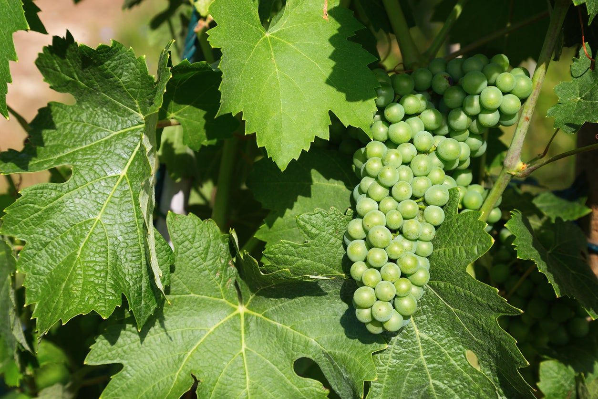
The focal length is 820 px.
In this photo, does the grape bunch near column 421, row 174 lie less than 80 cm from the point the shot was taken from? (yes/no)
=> yes
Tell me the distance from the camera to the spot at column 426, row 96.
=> about 46.4 cm
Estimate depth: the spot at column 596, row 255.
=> about 53.5 cm
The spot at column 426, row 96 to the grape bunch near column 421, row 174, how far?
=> about 4.8 cm
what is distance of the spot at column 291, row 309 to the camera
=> about 47.1 cm
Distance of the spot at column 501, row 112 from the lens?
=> about 45.6 cm
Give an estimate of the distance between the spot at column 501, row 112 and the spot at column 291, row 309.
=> about 16.3 cm
